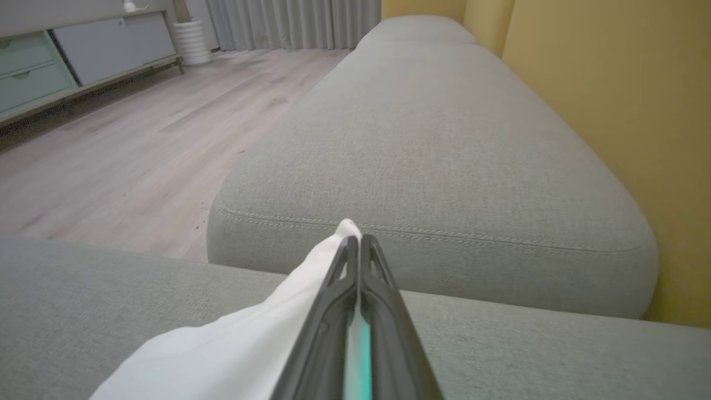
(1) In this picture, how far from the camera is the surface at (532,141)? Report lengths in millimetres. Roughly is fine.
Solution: roughly 383 millimetres
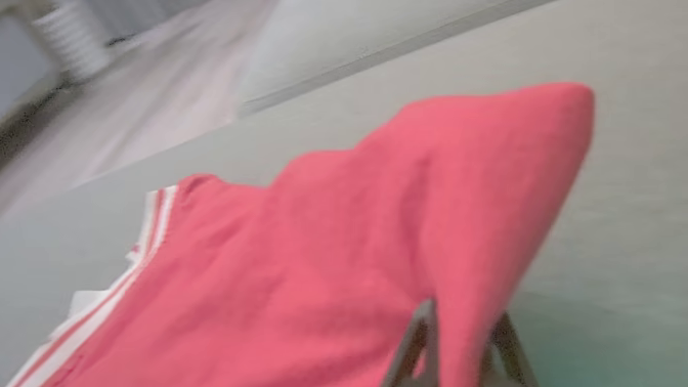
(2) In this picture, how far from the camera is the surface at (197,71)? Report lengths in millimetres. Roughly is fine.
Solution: roughly 2359 millimetres
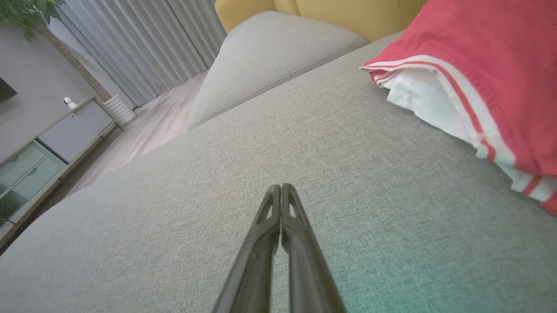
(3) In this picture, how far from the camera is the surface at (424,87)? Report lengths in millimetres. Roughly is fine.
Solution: roughly 163 millimetres
